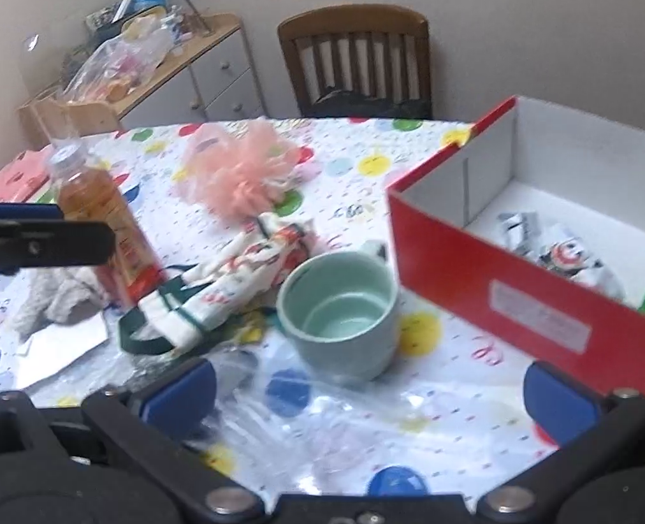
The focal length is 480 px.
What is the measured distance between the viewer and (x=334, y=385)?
36.1cm

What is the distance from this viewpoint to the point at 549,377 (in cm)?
11.2

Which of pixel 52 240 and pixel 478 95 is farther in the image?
pixel 478 95

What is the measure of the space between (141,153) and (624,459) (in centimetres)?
82.7

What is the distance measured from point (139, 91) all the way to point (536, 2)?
992mm

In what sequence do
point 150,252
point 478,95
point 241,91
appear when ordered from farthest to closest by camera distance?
1. point 241,91
2. point 478,95
3. point 150,252

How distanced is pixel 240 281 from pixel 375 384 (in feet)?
0.458

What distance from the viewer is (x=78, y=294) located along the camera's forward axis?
1.510 ft

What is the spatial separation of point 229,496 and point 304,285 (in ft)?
1.010

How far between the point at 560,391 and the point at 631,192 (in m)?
0.386

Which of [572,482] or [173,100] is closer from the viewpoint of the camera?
[572,482]

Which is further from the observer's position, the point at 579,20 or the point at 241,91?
the point at 241,91

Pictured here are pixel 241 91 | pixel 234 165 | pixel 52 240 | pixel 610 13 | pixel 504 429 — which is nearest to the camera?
pixel 52 240

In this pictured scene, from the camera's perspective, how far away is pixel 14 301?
55.1 centimetres

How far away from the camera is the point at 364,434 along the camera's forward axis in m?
0.328

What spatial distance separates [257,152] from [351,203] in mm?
121

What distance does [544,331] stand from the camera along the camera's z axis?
1.004 ft

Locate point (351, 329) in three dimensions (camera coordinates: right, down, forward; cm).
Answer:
(2.3, 5.6, 38.9)

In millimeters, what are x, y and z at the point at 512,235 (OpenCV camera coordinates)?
(158, -22, 373)

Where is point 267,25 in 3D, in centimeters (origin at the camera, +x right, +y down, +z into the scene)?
(-17.7, -69.5, 127.6)

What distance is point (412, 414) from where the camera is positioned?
33.2 cm

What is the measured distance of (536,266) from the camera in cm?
26.9

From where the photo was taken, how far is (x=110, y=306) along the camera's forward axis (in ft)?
1.625
